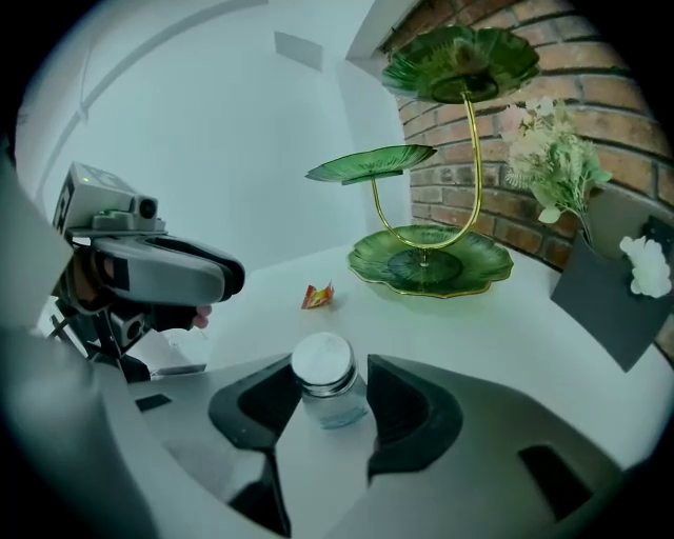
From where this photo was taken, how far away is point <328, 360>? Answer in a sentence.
I'd say 76 mm.
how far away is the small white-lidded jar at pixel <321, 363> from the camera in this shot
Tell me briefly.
Estimated at 74 mm.
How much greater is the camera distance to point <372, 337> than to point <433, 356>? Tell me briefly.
Approximately 38 mm.
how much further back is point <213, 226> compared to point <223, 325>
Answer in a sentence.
It's 339 mm deeper.
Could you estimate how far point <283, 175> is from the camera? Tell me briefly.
Somewhere near 545 mm.
